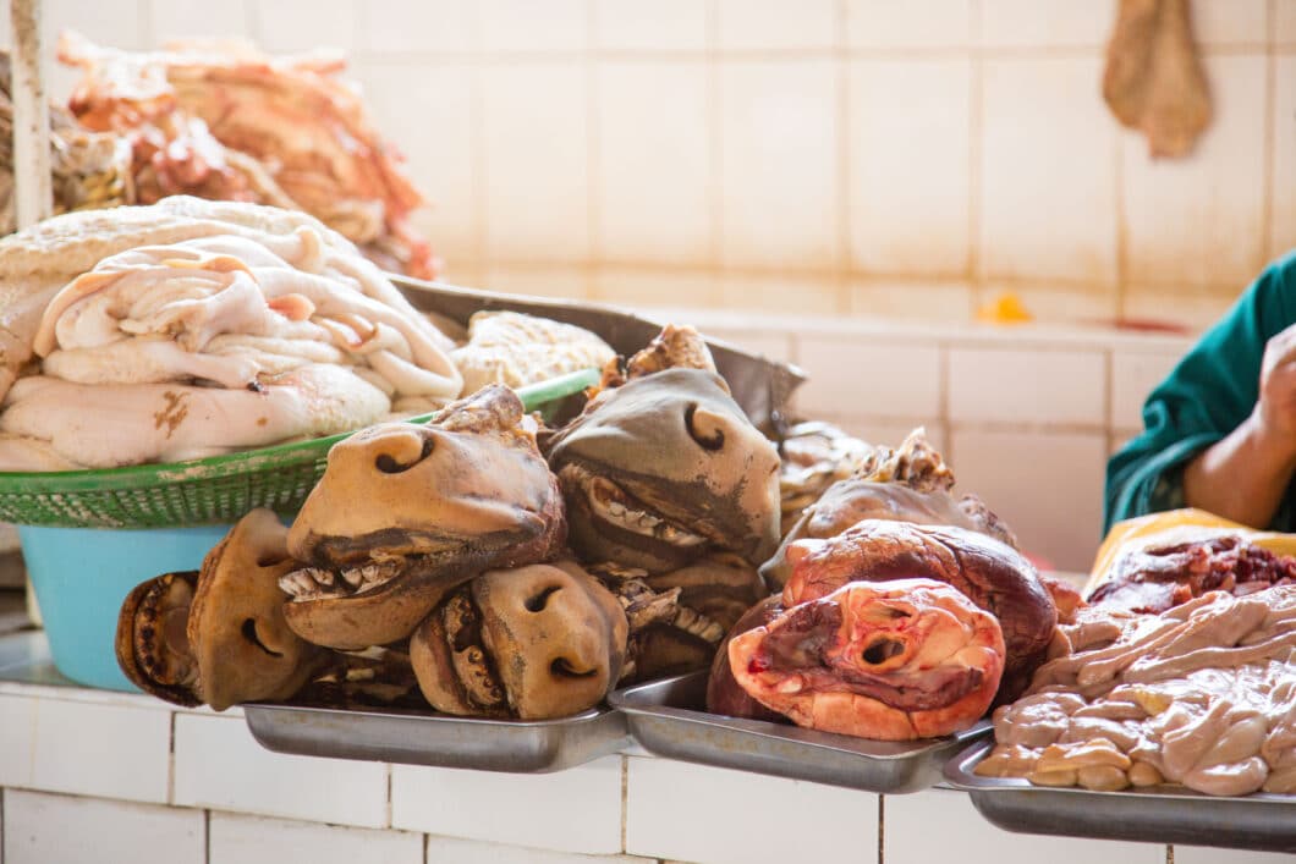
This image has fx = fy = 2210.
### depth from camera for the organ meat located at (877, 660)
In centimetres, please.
It's about 135.9cm away.

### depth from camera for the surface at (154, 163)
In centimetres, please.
It's about 247.0cm away.

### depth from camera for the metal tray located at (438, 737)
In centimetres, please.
It's about 142.2cm away.

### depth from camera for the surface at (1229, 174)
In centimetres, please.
It's about 363.7cm away.

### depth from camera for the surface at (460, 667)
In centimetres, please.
It's about 142.4cm away.

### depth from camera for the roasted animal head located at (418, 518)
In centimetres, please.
It's about 138.6cm away.

